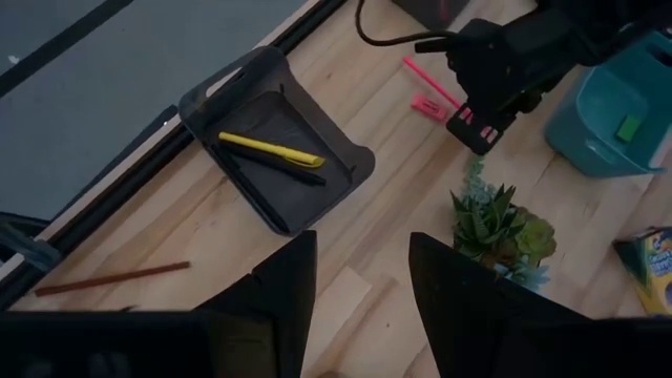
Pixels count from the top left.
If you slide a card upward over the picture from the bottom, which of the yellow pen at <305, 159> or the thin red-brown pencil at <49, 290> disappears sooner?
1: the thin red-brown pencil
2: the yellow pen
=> 1
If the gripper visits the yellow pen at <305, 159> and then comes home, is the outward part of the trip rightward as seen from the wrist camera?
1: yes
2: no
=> 2
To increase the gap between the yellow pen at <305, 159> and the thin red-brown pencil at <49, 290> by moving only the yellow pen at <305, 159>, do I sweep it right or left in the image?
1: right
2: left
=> 1
